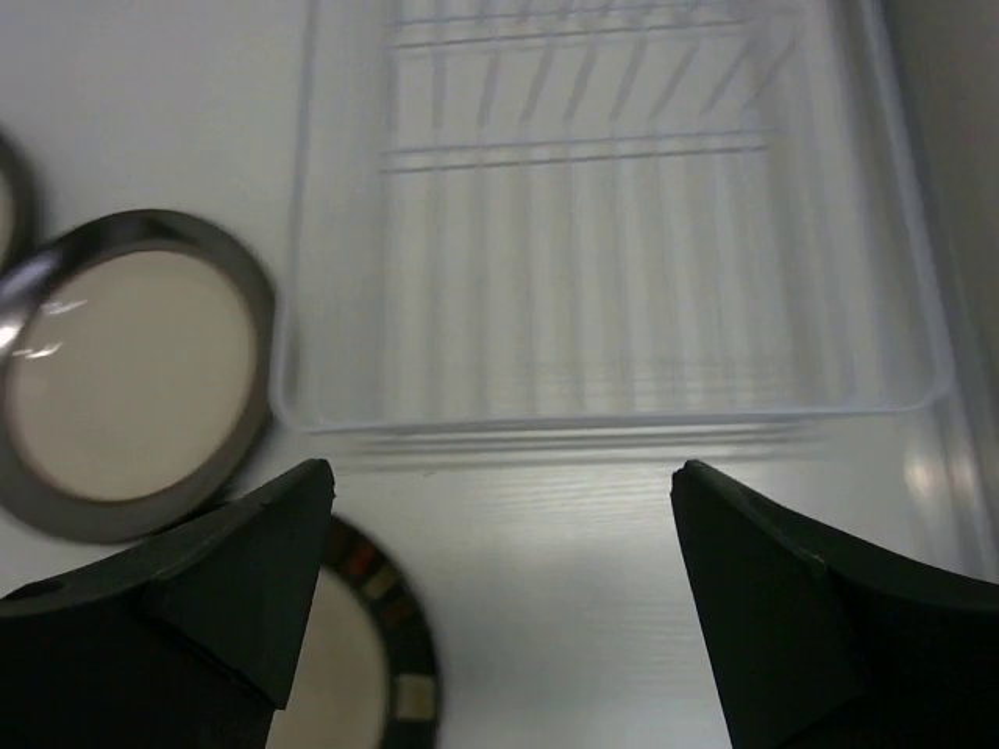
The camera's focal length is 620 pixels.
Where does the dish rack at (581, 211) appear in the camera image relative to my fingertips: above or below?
above

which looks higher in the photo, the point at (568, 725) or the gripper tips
the gripper tips

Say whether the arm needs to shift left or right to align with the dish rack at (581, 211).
right

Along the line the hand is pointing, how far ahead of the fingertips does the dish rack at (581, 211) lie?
about 11 inches

